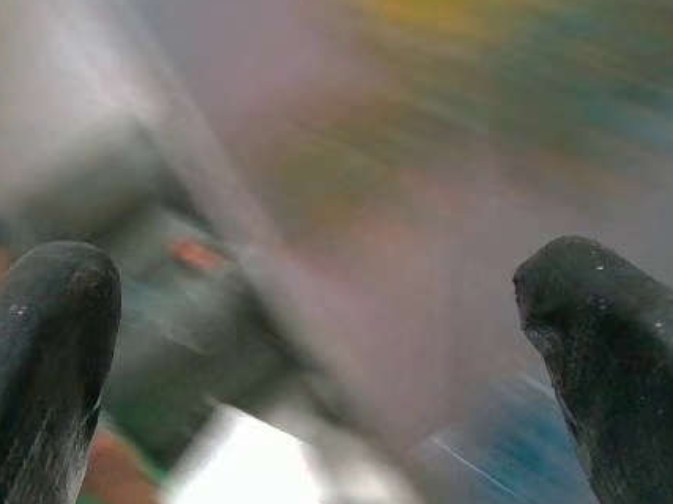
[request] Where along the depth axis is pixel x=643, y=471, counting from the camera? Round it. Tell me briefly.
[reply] 8 cm.
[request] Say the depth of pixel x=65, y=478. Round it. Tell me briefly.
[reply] About 8 cm.
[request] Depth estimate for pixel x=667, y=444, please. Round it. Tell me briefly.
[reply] Around 7 cm.
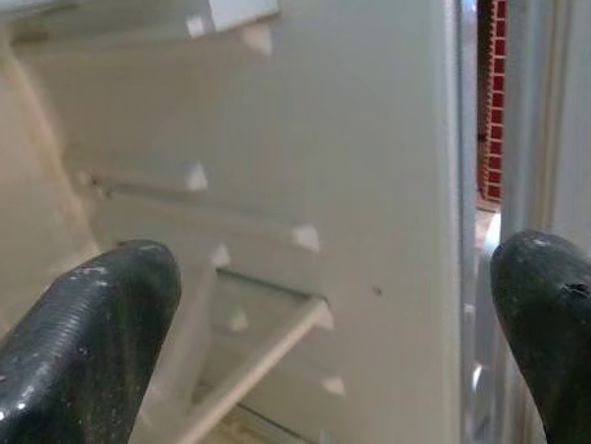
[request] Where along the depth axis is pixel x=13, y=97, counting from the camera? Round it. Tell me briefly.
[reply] 41 cm.
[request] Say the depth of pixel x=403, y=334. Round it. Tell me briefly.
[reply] About 32 cm.
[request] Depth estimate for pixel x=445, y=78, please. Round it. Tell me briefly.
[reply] Around 23 cm.
